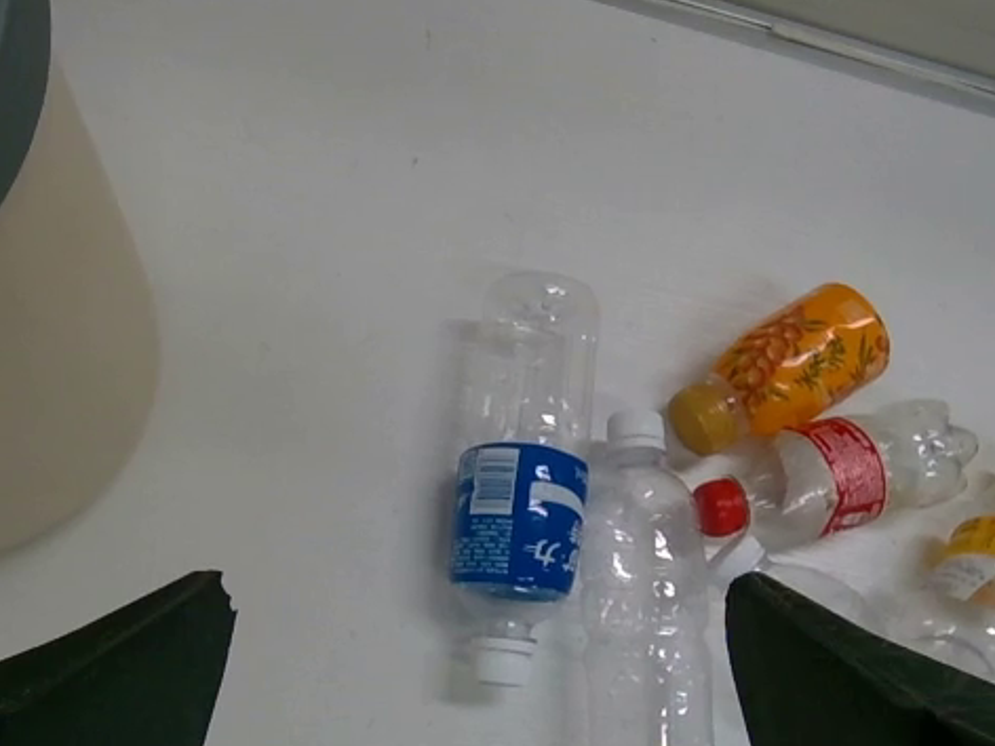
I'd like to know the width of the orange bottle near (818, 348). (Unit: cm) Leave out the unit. 5.8
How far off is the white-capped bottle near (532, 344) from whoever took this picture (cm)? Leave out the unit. 43.8
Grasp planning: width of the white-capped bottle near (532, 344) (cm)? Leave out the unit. 6.3
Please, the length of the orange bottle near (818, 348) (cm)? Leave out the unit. 12.2
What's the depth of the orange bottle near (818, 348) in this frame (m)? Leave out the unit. 0.438
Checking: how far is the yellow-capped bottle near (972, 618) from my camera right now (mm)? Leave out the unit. 422
